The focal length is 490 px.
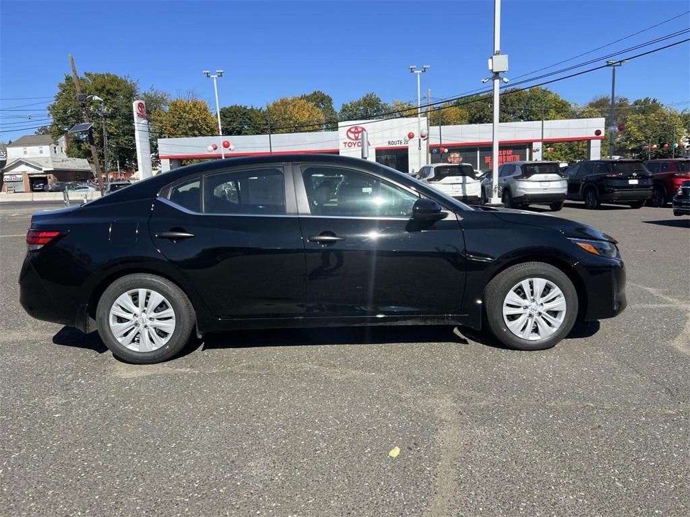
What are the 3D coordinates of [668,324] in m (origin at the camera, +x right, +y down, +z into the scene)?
(3.05, 0.62, 4.61)

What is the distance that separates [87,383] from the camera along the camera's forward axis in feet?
11.7

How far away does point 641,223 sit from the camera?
1213cm

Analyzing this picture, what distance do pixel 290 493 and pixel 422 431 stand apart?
885mm

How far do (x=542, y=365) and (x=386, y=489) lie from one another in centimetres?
194

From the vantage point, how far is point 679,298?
215 inches

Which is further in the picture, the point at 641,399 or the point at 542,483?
the point at 641,399

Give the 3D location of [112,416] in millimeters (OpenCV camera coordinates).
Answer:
(-1468, 999, 3080)

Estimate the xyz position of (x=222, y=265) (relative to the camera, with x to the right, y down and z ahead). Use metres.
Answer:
(-0.94, 0.05, 3.73)

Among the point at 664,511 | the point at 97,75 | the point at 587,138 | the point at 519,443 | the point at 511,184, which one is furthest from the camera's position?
the point at 97,75

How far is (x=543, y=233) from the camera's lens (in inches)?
153

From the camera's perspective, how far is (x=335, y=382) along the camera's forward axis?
3.50 metres

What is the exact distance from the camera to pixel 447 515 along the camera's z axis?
7.02 feet

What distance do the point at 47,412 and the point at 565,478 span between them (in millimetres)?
3091

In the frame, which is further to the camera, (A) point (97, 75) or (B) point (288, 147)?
(A) point (97, 75)

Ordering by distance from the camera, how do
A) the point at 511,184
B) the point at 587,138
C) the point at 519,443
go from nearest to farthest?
the point at 519,443
the point at 511,184
the point at 587,138

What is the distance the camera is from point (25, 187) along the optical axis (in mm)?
64938

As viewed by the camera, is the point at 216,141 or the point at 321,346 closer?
the point at 321,346

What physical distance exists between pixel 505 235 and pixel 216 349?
2.59 metres

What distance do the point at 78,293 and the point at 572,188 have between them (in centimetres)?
1727

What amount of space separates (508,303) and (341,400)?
5.28ft

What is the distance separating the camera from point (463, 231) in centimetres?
383

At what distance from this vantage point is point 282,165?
395 cm
